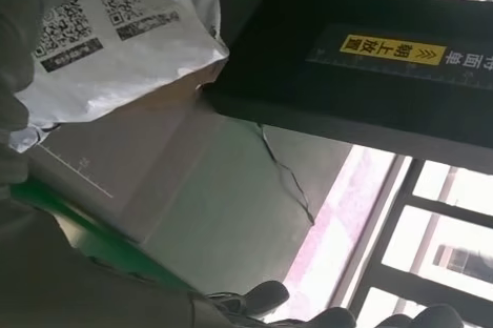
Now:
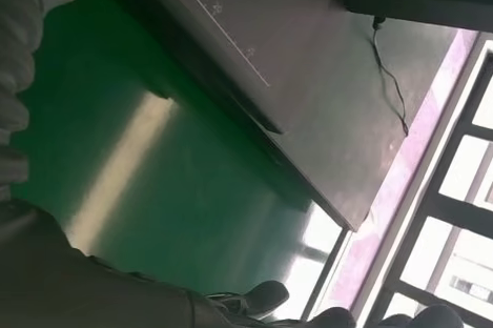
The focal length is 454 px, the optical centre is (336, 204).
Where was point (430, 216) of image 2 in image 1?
[373, 287]
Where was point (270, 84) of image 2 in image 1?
[115, 195]
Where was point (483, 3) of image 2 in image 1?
[335, 112]
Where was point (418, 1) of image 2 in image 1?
[277, 107]
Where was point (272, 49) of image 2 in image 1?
[115, 159]
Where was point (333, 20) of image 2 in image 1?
[198, 123]
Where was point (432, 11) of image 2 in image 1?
[292, 116]
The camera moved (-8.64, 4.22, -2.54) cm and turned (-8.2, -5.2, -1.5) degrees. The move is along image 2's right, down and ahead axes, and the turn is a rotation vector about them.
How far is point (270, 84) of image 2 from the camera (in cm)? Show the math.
Match in image 1: (115, 195)
Lens distortion: small
Without the rotation = (115, 195) rotated by (8.2, 5.2, 1.5) degrees = (163, 126)
Shift in x = 163 − 270 = -107 px
Pixels from centre = 163 − 336 = -173 px
Depth = (focal length × move right − pixels from centre × move ahead) ÷ shift = (454 × (-8.64) − (-173) × (-2.54)) ÷ (-107) = (-3922.56 − 439.42) ÷ (-107) = -4361.98 ÷ (-107) = 40.8 cm
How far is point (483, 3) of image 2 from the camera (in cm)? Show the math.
Match in image 1: (335, 112)
Lens distortion: small
Without the rotation = (335, 112) rotated by (8.2, 5.2, 1.5) degrees = (381, 42)
Shift in x = 381 − 483 = -102 px
Pixels from centre = 381 − 336 = 45 px
Depth = (focal length × move right − pixels from centre × move ahead) ÷ shift = (454 × (-8.64) − 45 × (-2.54)) ÷ (-102) = (-3922.56 − (-114.3)) ÷ (-102) = -3808.26 ÷ (-102) = 37.3 cm
